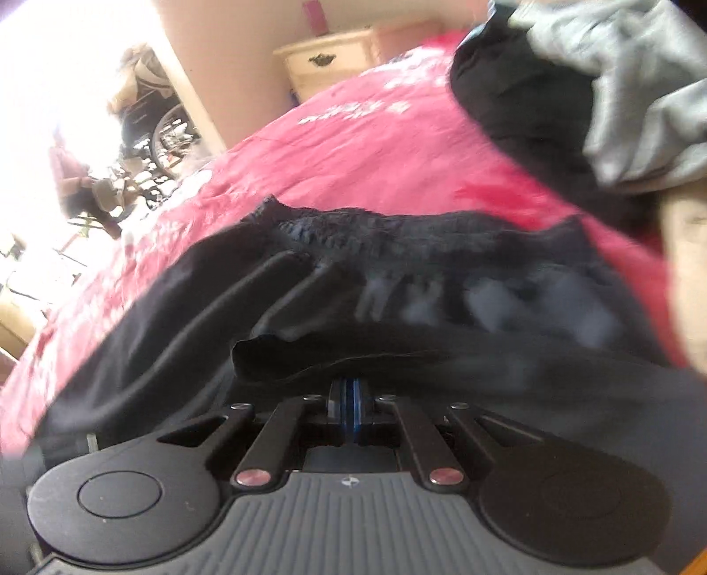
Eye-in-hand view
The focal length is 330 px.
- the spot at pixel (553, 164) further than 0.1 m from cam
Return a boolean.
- True
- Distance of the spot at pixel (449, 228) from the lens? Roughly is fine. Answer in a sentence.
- The camera sees the spot at pixel (449, 228) at a depth of 0.23 m.
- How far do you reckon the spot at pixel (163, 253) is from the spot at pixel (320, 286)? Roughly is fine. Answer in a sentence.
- The estimated distance from the spot at pixel (320, 286) to the spot at pixel (163, 253) is 0.26 m.
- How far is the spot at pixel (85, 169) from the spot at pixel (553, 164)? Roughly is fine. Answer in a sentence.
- The 3D distance between the spot at pixel (85, 169) and the spot at pixel (553, 164) comes to 2.10 m.
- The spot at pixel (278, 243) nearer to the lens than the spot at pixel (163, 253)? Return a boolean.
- True
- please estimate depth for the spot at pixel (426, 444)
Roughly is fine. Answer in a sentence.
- The camera is separated from the spot at pixel (426, 444) by 0.07 m.
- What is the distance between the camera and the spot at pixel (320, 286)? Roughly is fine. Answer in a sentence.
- The depth of the spot at pixel (320, 286) is 0.23 m.
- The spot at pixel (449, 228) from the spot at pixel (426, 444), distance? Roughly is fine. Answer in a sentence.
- The Euclidean distance from the spot at pixel (449, 228) to the spot at pixel (426, 444) measures 0.19 m.
